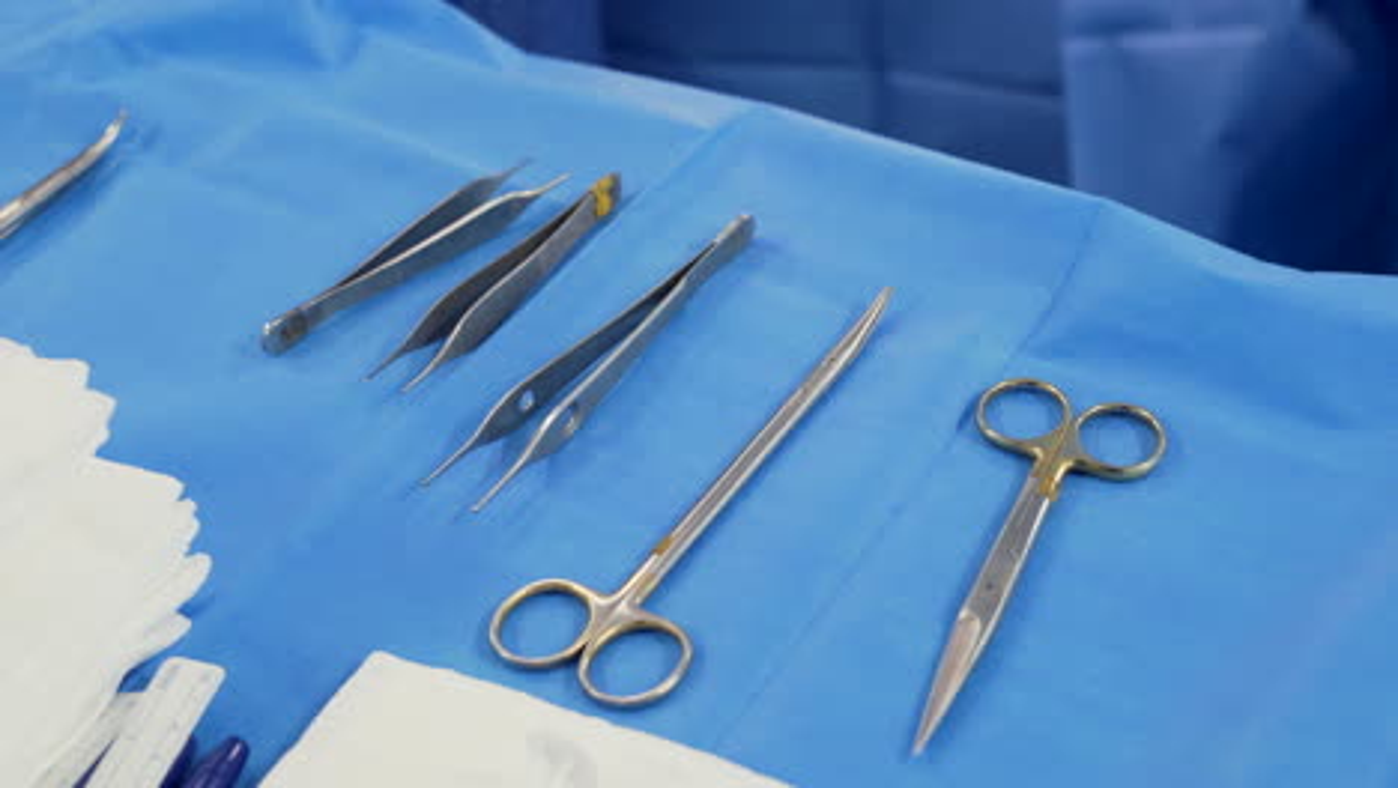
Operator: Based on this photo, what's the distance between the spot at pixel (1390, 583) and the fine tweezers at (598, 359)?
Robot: 265 mm.
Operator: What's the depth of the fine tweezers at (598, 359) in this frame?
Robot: 741 mm.
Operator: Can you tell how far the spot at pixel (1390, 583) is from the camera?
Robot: 636 mm.
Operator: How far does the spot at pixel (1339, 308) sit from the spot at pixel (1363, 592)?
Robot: 127 mm.
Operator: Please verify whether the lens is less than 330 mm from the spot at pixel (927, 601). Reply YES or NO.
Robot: NO.
